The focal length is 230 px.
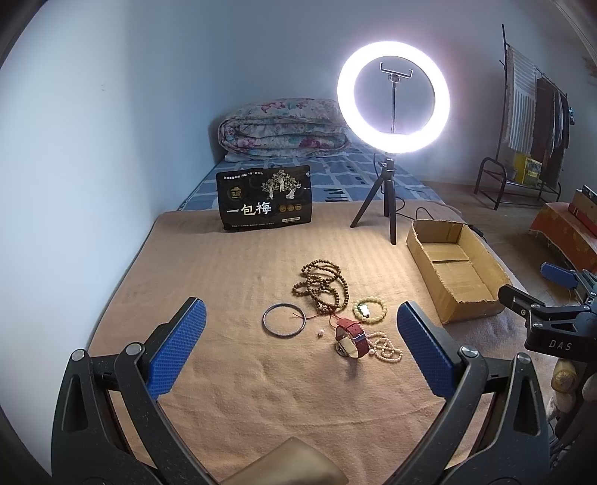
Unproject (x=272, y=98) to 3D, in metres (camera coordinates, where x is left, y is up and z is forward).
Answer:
(0.193, 0.986, 1.445)

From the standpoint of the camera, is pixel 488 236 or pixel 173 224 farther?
pixel 488 236

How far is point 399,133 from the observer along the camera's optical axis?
0.445m

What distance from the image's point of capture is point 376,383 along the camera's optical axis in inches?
10.13

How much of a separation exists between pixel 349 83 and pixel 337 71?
1.295m

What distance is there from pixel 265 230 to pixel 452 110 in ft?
6.582

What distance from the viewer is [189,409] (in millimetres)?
220

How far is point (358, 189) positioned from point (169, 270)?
0.697 meters

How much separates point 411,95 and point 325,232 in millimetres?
397

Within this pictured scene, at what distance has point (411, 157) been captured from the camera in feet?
5.726

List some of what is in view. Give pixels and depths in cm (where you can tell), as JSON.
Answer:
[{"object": "red-strapped watch", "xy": [351, 336], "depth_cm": 27.8}, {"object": "thin metal bangle", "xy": [284, 321]}, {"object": "white pearl strand", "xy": [386, 347]}, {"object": "black snack bag", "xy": [266, 197], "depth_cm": 56.6}, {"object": "brown wooden bead string", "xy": [323, 285]}, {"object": "empty cardboard box", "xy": [456, 268], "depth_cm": 43.3}]

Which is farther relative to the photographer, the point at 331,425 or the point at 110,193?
the point at 110,193

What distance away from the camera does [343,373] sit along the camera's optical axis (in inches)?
10.90

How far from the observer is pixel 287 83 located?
1.376 metres

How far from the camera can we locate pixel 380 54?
34.3 centimetres

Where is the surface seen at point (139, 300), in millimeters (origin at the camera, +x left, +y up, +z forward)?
(327, -134, 372)

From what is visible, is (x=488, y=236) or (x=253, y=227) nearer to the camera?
(x=253, y=227)

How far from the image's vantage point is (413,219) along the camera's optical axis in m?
0.605
